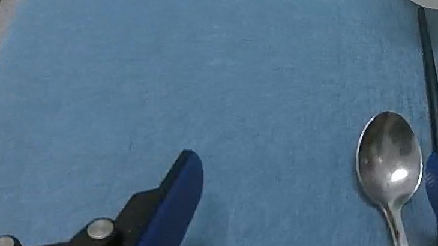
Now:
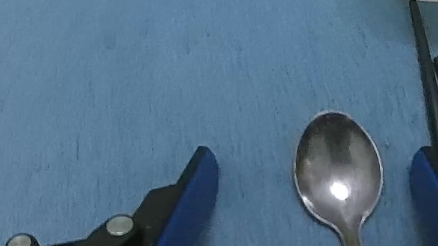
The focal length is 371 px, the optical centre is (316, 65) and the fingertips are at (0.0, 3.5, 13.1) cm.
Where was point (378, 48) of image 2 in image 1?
[392, 53]
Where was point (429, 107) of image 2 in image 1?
[431, 107]
